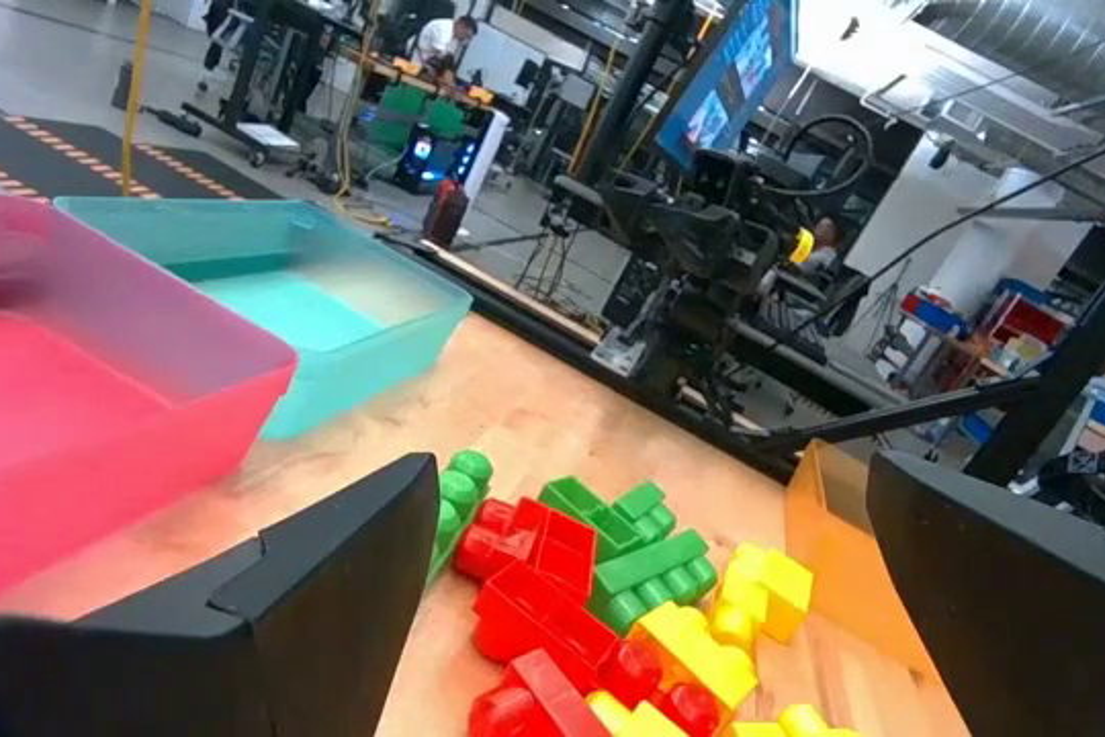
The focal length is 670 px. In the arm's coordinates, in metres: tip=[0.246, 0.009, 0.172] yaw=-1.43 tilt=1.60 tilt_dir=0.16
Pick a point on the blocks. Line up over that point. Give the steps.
Blocks: at (582, 584)
Spot straight below the gripper: below the picture
Error right in the picture ≈ 0.061 m
Error up in the picture ≈ 0.196 m
Picture right, in the arm's axes = (cos(yaw), sin(yaw)) = (cos(-1.43), sin(-1.43)) = (0.140, -0.990)
Picture up, in the arm's axes = (-sin(yaw), cos(yaw)) = (0.990, 0.140)
Move = error right * picture right + error up * picture up = 0.061 * (0.140, -0.990) + 0.196 * (0.990, 0.140) = (0.203, -0.033) m
New position = tip + move = (0.246, 0.009) + (0.203, -0.033) = (0.449, -0.024) m
Distance to move = sqrt(0.203^2 + (-0.033)^2) = 0.206 m
Lined up to begin with (within 0.02 m)? 0.206 >= 0.02, so no
